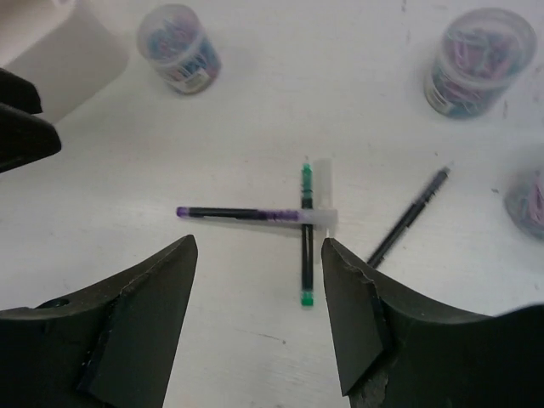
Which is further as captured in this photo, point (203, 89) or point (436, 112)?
point (203, 89)

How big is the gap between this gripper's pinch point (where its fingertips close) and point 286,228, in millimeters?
133

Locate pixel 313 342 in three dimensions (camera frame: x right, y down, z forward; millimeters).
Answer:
(32, 103, 257)

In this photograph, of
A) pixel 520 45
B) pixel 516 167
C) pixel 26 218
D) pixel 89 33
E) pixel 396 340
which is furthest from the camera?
pixel 26 218

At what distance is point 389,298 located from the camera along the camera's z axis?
0.082m

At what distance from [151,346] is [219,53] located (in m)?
0.308

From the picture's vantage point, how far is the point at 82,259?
31.2cm

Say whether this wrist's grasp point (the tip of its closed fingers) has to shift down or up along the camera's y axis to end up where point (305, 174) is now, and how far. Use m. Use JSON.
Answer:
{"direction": "up", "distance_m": 0.046}

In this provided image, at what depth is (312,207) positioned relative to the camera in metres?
0.276

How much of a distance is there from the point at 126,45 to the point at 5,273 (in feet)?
0.870

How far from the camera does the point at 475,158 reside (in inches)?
10.34

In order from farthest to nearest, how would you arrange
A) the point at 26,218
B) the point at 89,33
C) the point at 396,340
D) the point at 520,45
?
1. the point at 26,218
2. the point at 89,33
3. the point at 520,45
4. the point at 396,340

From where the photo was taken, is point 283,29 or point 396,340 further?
point 283,29

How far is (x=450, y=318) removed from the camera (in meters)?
0.063

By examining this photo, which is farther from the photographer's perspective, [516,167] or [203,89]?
[203,89]

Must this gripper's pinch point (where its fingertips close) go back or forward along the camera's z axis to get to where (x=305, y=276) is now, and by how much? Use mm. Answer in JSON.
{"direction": "forward", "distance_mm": 115}

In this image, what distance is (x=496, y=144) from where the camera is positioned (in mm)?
262

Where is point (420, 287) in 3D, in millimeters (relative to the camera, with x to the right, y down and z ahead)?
(112, 59, 251)

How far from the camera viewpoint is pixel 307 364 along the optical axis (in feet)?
0.836

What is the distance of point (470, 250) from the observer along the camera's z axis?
0.818ft

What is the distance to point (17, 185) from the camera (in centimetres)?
34.6

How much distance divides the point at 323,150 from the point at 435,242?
0.117 metres

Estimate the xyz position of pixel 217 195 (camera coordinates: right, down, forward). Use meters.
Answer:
(-0.049, -0.013, 0.300)

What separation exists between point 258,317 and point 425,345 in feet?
0.757

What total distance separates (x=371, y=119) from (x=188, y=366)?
25.9cm

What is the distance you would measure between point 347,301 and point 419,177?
20.0 cm

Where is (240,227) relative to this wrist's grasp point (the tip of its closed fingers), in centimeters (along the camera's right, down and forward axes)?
(-2.1, -0.1, 13.9)
